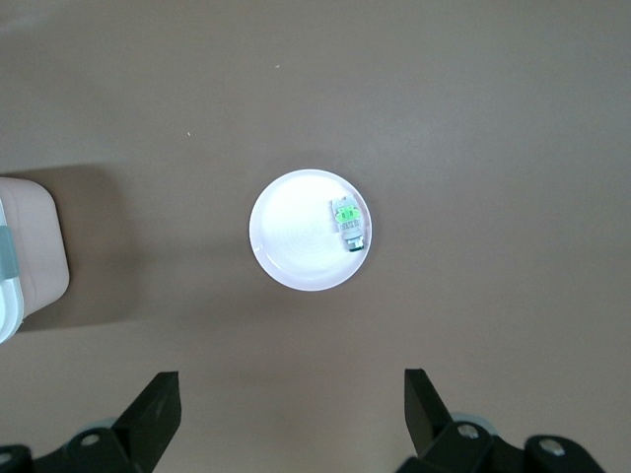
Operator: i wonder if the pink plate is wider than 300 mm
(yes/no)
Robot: No
